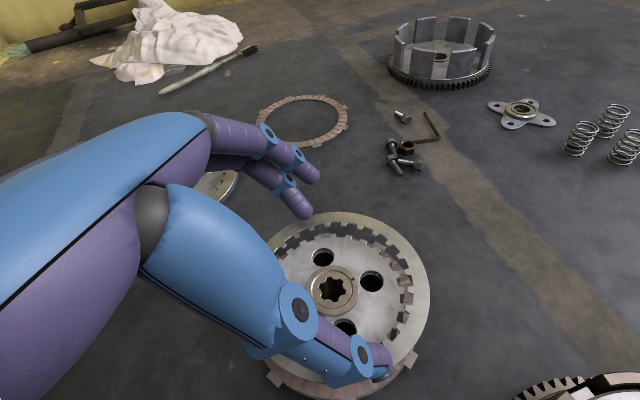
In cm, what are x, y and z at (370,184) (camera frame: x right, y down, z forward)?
(4.8, -1.5, 29.5)

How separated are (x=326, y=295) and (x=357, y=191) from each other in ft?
0.363

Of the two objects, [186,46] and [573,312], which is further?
[186,46]

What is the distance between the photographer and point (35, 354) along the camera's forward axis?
55mm

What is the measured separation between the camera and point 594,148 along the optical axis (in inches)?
11.82

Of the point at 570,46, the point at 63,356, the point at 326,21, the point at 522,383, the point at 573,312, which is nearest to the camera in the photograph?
the point at 63,356

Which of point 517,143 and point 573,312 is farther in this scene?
point 517,143

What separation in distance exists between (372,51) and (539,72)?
0.233 meters

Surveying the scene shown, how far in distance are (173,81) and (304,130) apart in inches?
10.47

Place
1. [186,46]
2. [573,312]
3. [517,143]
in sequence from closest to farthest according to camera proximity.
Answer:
[573,312] < [517,143] < [186,46]

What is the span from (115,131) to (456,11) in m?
0.670

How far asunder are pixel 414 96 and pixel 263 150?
0.931 ft

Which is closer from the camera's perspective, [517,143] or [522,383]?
[522,383]

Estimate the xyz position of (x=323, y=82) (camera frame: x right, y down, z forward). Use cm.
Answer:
(0.5, -16.6, 44.1)

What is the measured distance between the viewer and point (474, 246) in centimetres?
23.9

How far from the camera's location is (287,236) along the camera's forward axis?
21.4 cm

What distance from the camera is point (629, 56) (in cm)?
41.2

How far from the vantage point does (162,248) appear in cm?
7.8

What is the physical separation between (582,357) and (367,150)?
23.1cm

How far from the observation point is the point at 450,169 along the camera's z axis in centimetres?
29.9

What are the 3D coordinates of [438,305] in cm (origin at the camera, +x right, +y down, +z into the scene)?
(8.0, 7.2, 21.1)

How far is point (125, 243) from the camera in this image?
7.0cm

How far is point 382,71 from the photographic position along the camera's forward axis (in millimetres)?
447
